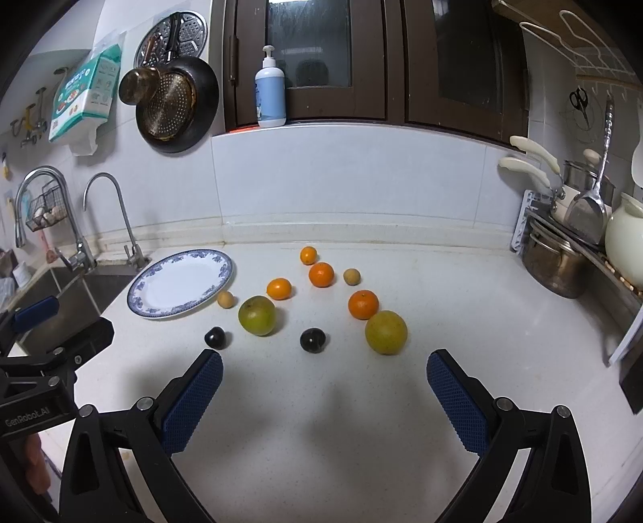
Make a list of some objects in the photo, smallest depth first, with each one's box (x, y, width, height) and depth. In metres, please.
yellow-green round fruit: [365, 310, 43, 45], 0.261 m
green round fruit: [238, 295, 38, 41], 0.286 m
yellow-green round fruit: [217, 291, 18, 18], 0.344 m
yellow-green round fruit: [343, 268, 18, 18], 0.389 m
blue and white plate: [127, 249, 106, 69], 0.405 m

